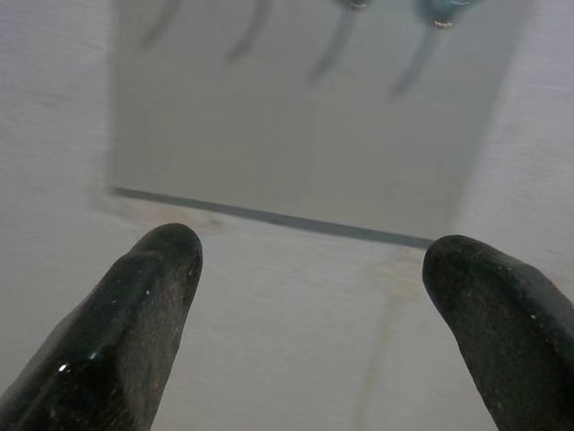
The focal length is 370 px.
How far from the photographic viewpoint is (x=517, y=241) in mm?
332

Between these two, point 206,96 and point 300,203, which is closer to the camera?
point 206,96

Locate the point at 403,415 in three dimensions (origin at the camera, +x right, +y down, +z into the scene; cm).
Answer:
(12.5, 22.5, 40.6)

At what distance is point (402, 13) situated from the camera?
0.264 metres

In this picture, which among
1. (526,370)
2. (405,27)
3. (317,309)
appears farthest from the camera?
(317,309)

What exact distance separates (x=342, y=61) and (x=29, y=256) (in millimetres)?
328

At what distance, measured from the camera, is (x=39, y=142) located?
30.0cm

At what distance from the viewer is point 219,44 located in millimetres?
271

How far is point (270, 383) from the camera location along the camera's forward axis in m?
0.390

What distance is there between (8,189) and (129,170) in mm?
111

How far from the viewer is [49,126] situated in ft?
0.969

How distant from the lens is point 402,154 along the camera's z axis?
0.300 m

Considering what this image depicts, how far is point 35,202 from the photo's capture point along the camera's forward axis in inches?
12.53

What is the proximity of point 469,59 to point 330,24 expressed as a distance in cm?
10.9

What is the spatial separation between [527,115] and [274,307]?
0.904ft

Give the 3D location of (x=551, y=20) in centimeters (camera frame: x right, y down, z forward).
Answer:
(19.2, -14.4, 26.9)

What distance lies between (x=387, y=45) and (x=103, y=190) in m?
0.261

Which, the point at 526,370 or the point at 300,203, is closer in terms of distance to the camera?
the point at 526,370

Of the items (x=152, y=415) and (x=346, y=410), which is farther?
(x=346, y=410)

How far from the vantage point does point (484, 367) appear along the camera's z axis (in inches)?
3.05

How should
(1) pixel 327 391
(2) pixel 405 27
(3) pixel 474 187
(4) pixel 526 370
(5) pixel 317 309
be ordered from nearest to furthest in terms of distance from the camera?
(4) pixel 526 370 < (2) pixel 405 27 < (3) pixel 474 187 < (5) pixel 317 309 < (1) pixel 327 391

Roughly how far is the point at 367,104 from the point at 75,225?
0.901 feet

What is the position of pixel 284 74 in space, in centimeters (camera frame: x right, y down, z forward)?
(-0.5, -10.7, 27.8)
